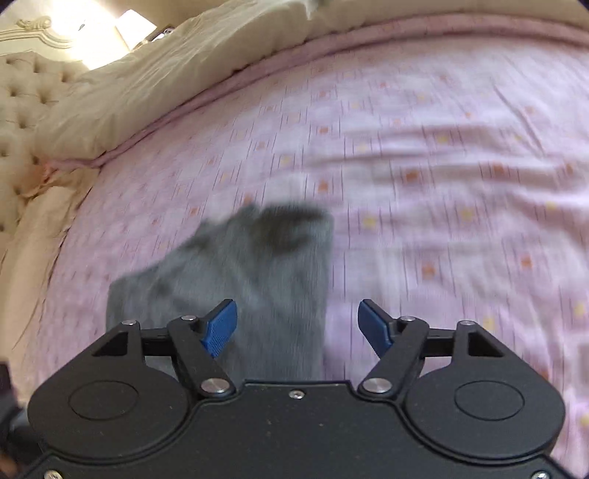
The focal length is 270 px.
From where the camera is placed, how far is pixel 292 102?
381mm

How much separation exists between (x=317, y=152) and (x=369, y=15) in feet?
1.07

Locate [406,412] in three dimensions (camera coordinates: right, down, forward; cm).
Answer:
(2.3, 3.6, 4.7)

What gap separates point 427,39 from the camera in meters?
0.35

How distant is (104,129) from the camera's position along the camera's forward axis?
572 millimetres

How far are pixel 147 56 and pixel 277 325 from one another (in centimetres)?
109.3

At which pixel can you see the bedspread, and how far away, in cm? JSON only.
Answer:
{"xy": [441, 184], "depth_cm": 22.5}

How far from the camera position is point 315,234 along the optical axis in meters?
0.25

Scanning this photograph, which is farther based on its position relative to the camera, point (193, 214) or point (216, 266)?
point (193, 214)

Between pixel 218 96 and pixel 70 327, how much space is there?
0.55 m

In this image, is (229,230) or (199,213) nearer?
(229,230)

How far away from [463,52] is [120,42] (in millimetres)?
1941

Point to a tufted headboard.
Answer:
(22, 95)

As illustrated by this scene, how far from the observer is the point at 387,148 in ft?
0.88

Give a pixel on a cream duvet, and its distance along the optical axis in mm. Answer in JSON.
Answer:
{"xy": [165, 84], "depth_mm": 483}

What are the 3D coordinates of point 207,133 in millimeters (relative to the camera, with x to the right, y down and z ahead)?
(-161, -192, 439)

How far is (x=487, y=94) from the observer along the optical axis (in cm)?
24.9

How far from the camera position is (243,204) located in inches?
12.17

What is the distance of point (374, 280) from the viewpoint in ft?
0.70

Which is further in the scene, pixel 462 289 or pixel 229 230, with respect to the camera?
pixel 229 230
